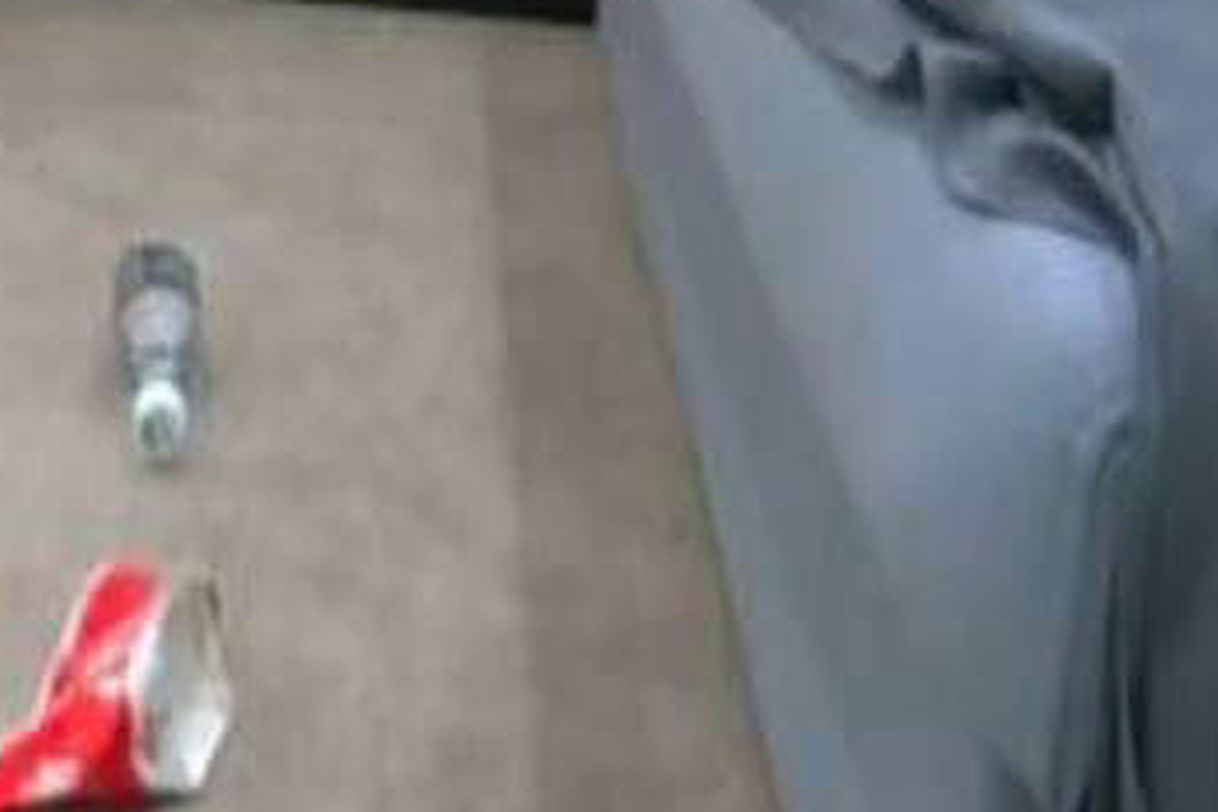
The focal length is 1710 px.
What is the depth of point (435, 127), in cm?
161.7
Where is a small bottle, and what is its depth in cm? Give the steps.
Pixel: (152, 292)
Edges: (159, 243), (159, 463)
Size in pixels = 463 − 243 = 220 px
True size ≈ 13.6 cm
Distance from the camera = focal length × true size ÷ size in pixels = 1710 × 13.6 ÷ 220 = 105.7 cm
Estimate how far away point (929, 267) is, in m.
0.53
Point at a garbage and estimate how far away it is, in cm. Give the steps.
Pixel: (127, 722)
Edges: (45, 674), (207, 771)
Size in pixels = √((207 − 45)² + (771 − 674)²) = 189 px
True size ≈ 8.6 cm
Distance from the camera = focal length × true size ÷ size in pixels = 1710 × 8.6 ÷ 189 = 77.8 cm
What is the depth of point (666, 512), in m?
1.06
